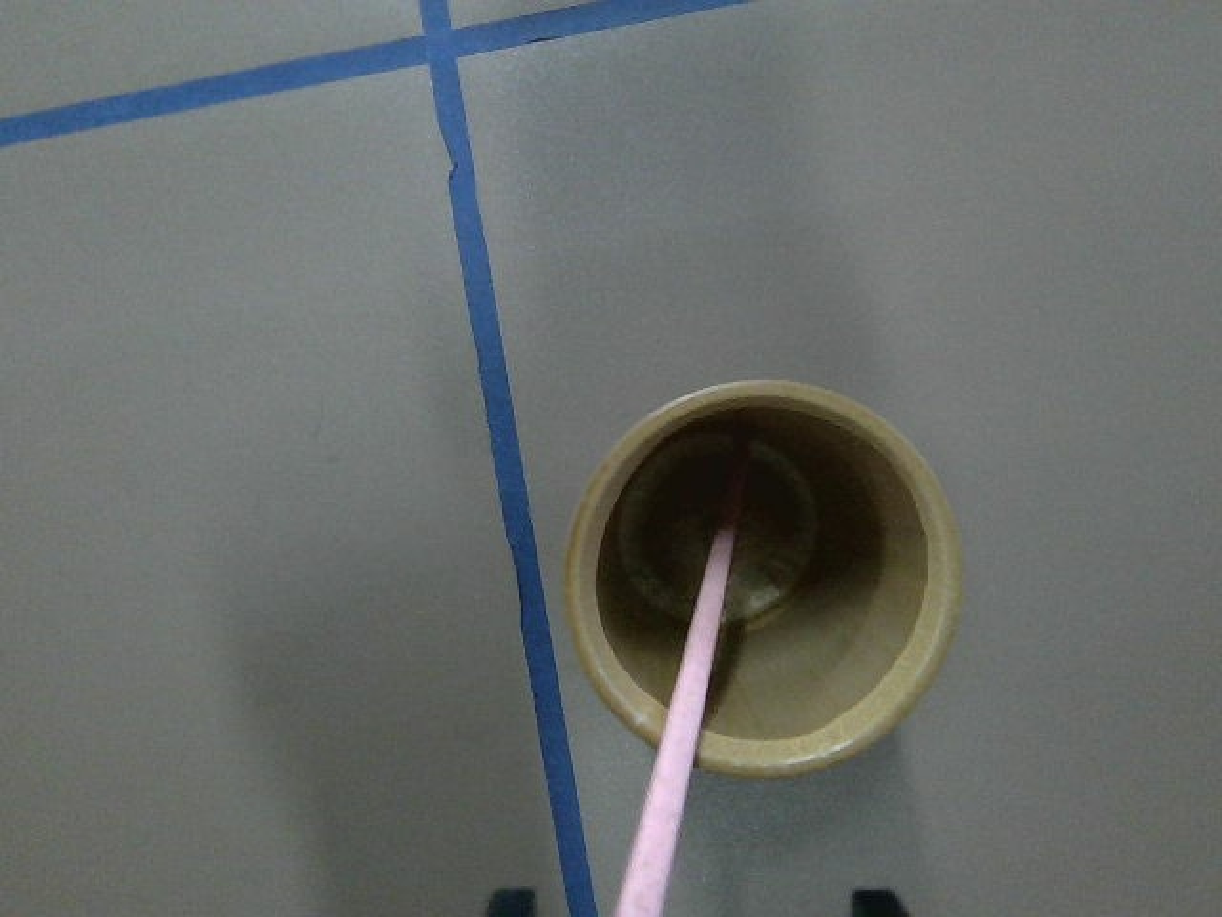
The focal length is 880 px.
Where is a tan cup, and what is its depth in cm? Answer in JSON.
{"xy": [846, 629], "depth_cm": 23.4}
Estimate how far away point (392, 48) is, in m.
0.311
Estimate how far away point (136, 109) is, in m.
0.316
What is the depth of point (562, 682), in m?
0.312
